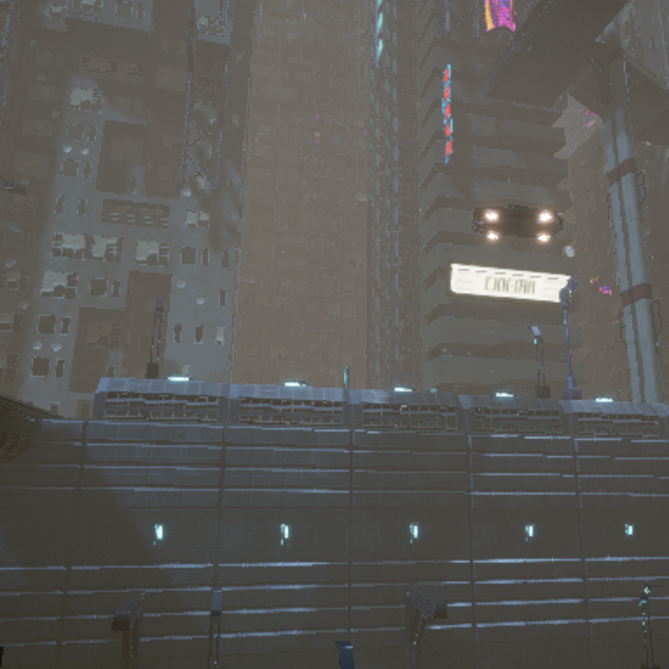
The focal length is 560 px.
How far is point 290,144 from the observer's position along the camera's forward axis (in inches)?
2909

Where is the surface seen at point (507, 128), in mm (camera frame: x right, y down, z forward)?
(14826, -17536, 47507)

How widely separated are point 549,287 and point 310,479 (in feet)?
90.5

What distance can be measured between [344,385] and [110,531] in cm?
2077

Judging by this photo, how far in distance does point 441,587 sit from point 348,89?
227 ft

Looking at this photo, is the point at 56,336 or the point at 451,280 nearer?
the point at 56,336

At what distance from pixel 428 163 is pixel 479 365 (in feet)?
58.7

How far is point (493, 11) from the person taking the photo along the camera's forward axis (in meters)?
50.3

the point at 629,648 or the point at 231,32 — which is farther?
the point at 231,32

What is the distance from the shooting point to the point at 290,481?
2584cm

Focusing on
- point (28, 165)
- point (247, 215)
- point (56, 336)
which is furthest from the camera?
point (247, 215)

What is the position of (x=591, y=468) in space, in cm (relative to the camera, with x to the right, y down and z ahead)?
(1350, 707, 2887)

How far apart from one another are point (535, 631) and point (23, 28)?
51.9 metres

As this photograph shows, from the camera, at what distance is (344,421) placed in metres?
27.4

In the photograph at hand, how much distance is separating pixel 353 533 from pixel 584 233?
1951 inches

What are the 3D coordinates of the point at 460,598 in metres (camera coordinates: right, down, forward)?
(5.96, 12.43, 26.01)

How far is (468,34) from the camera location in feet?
159

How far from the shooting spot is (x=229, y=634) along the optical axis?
2388 centimetres

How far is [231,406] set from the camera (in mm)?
26576

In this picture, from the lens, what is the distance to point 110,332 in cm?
4140

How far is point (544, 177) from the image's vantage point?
48063 mm

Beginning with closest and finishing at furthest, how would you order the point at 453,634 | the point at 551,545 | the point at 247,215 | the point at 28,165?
the point at 453,634 → the point at 551,545 → the point at 28,165 → the point at 247,215

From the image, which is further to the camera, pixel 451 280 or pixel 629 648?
pixel 451 280
